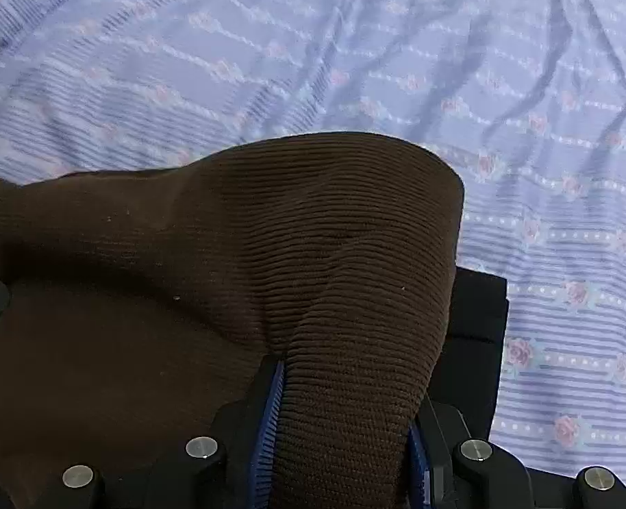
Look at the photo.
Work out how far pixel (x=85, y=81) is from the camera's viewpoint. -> 36.4 centimeters
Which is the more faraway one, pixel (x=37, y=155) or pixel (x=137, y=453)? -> Pixel (x=37, y=155)
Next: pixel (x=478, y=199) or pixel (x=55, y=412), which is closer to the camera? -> Pixel (x=55, y=412)
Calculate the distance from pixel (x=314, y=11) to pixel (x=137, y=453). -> 50.4 centimeters
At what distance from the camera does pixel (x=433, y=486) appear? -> 7.0 centimeters
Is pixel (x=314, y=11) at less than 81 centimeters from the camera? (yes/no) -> Yes
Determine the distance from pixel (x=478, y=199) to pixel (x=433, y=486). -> 29.0 centimeters
